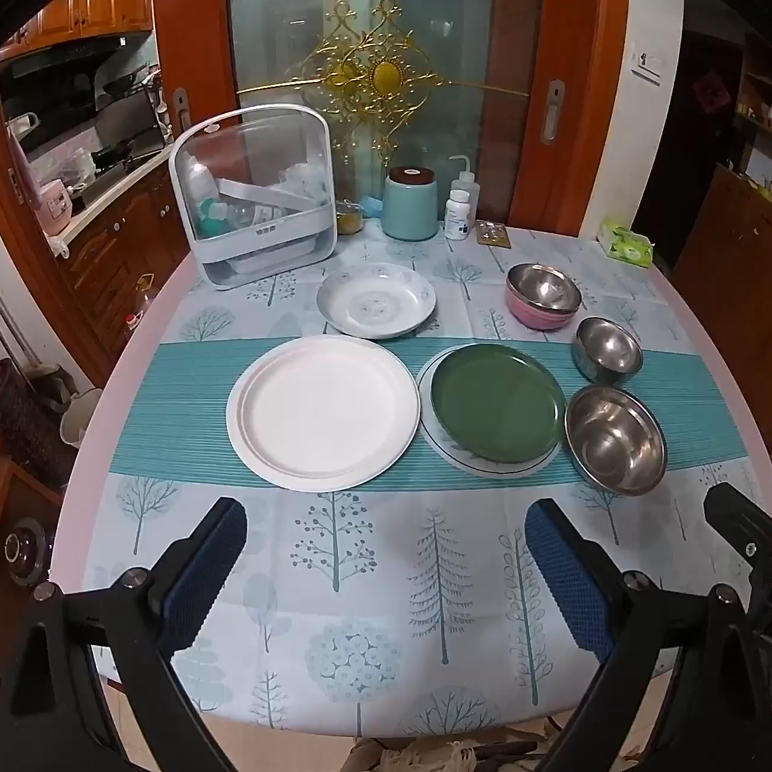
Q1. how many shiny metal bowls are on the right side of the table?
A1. three metal bowls

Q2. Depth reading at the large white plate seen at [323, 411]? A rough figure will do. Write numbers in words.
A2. four hundred thirty-seven millimetres

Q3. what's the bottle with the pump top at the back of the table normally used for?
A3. dispensing liquid

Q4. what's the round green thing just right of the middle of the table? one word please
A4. plate

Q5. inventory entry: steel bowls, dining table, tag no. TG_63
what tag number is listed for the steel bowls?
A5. TG_63

